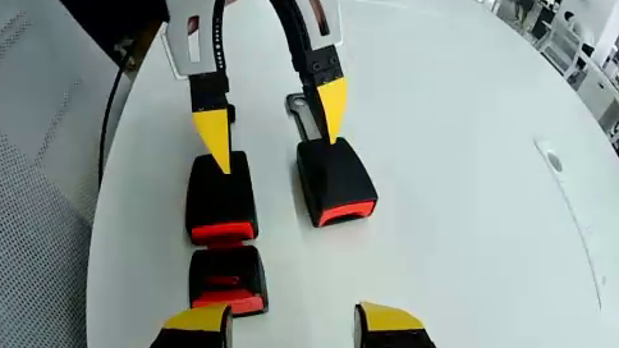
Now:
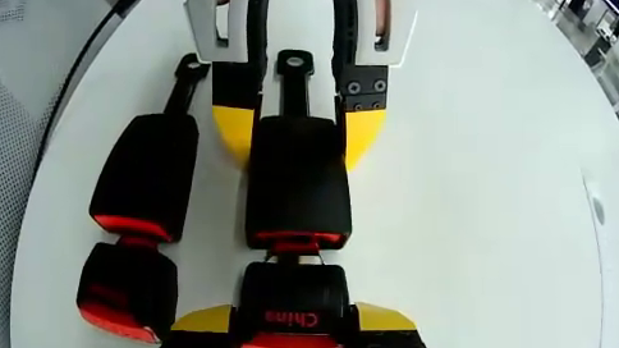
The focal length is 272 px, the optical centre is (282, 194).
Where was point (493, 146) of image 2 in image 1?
[448, 132]
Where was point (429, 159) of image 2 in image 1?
[403, 151]
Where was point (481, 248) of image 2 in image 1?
[456, 203]
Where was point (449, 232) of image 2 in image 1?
[429, 196]
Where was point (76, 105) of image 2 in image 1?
[116, 154]
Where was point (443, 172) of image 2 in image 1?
[415, 158]
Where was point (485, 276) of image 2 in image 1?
[464, 220]
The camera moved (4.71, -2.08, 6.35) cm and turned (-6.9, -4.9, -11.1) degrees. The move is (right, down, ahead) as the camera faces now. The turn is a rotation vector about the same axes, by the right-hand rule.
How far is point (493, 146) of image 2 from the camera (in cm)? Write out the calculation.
In image 1: (448, 132)
Lens distortion: too large to triangulate
Depth by eye ~ 18.0 cm
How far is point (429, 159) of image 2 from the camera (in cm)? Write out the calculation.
In image 1: (403, 151)
Lens distortion: too large to triangulate
Depth by eye ~ 16.9 cm
